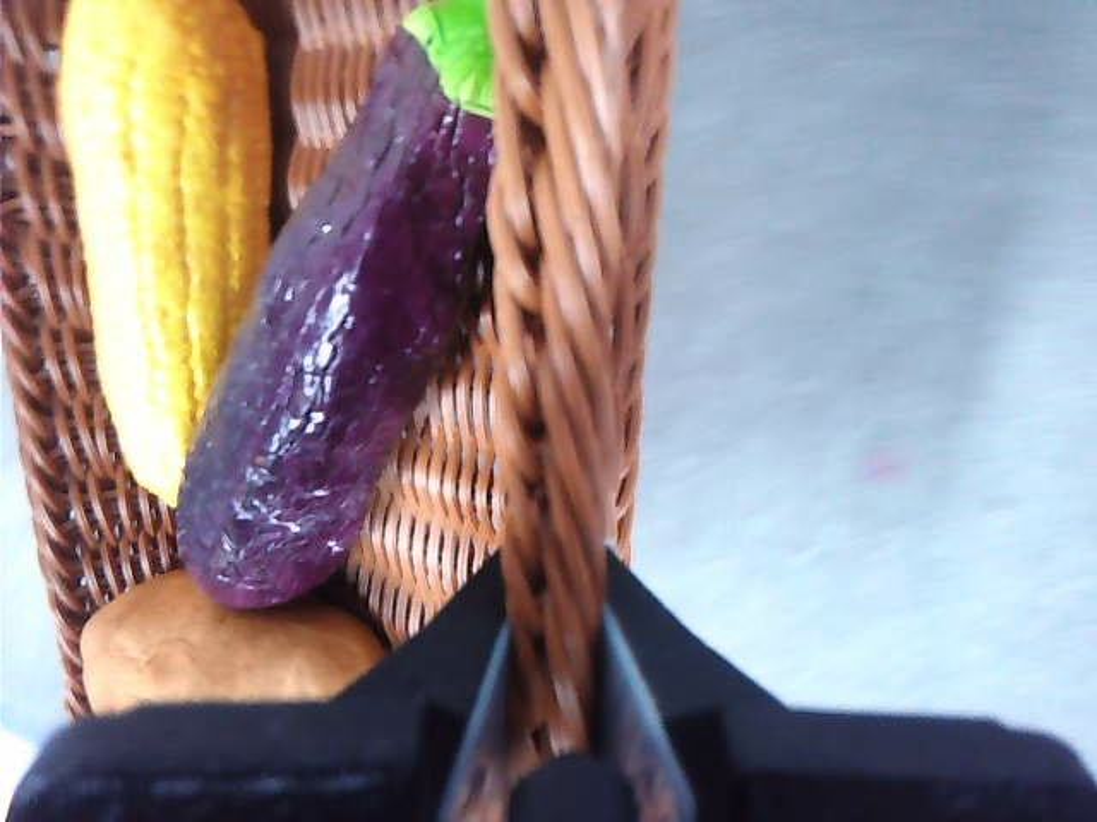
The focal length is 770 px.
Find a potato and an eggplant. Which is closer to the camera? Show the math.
Potato: at (213, 649), depth ≈ 20.5 cm
Eggplant: at (336, 343), depth ≈ 15.4 cm
Comparison: 15.4 < 20.5
Answer: eggplant
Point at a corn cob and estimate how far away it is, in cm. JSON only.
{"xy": [165, 225], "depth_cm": 18.8}
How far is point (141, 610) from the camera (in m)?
0.21
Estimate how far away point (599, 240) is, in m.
0.09
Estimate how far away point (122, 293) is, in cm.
19.1
